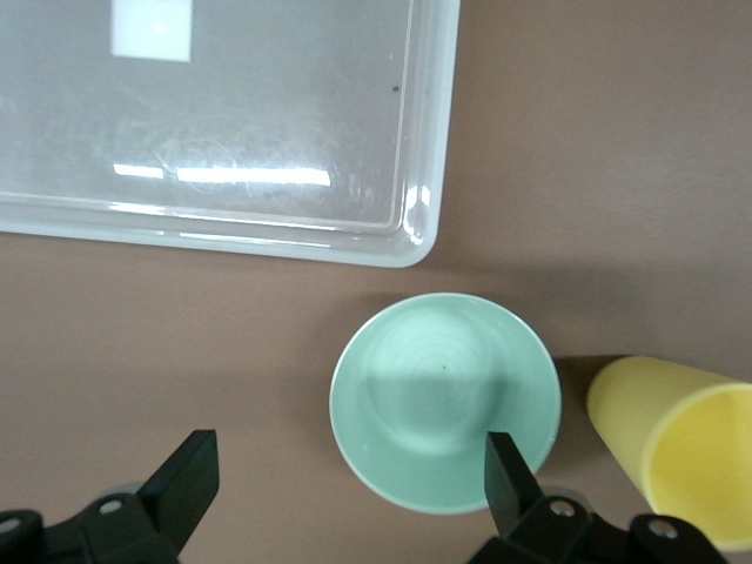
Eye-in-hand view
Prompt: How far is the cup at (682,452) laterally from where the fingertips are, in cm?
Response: 16.9 cm right

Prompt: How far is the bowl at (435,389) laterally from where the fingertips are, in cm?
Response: 4.4 cm right

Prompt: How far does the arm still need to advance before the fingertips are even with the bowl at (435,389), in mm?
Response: about 116 mm

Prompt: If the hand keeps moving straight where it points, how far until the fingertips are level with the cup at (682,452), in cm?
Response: about 7.1 cm

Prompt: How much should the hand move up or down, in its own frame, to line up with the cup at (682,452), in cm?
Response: 3.2 cm down

